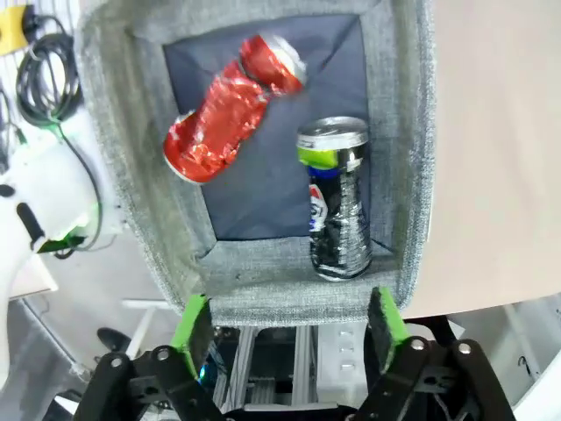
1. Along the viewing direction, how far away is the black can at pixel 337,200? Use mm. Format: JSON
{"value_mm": 253}
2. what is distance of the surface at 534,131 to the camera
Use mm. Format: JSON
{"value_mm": 236}
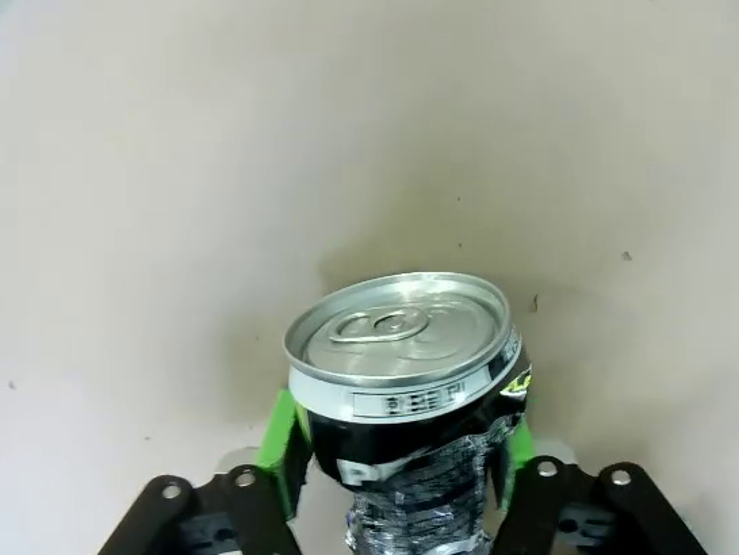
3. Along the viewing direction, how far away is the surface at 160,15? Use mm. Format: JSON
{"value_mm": 115}
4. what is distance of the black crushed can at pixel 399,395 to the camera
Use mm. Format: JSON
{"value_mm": 93}
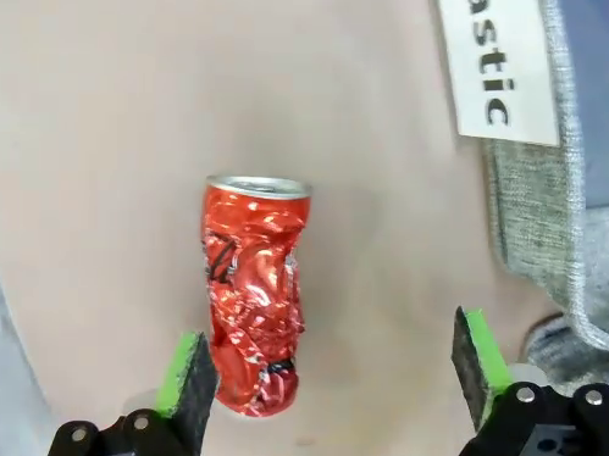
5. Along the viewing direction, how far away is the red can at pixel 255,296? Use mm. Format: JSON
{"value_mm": 197}
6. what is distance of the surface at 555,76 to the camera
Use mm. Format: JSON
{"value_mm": 137}
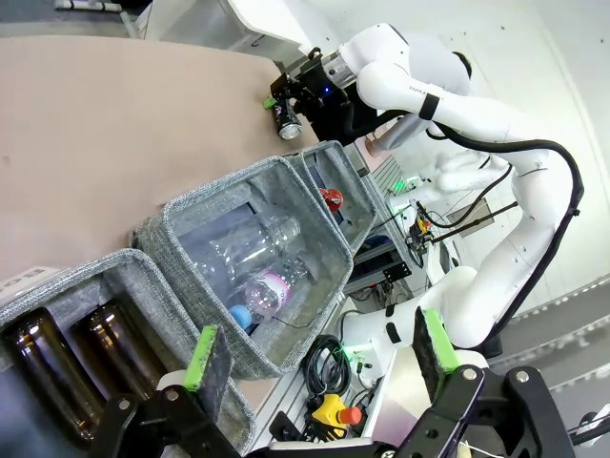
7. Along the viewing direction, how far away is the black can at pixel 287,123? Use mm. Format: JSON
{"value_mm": 757}
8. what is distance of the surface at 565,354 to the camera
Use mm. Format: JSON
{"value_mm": 2383}
